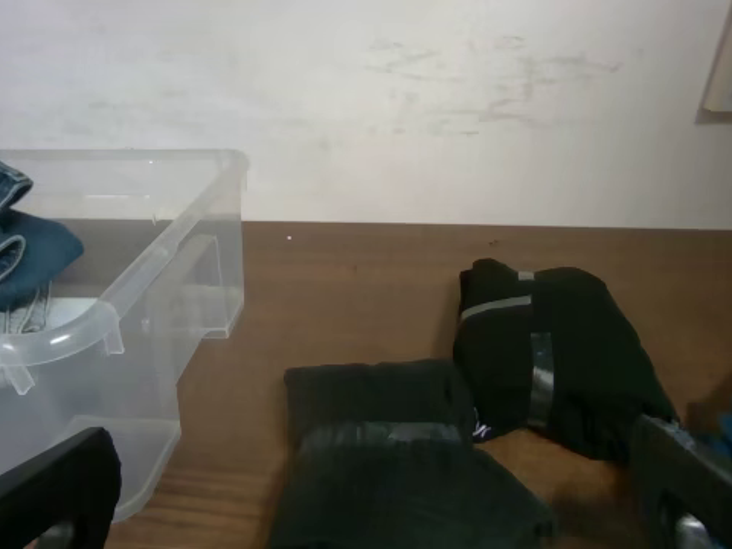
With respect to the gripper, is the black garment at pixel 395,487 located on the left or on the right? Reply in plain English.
From the hand's current position, the black garment at pixel 395,487 is to the right.
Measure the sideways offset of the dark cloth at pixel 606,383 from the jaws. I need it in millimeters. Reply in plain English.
Lining my fingers up with the dark cloth at pixel 606,383 takes a sideways move of 151 mm right.
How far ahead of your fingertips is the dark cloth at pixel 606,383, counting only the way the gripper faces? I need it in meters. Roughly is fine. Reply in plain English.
The axial distance from the jaws to the dark cloth at pixel 606,383 is 0.17 m.
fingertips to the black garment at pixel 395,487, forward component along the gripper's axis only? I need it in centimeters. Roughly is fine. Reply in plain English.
The remaining forward travel before the fingers are even with the black garment at pixel 395,487 is 11 cm.
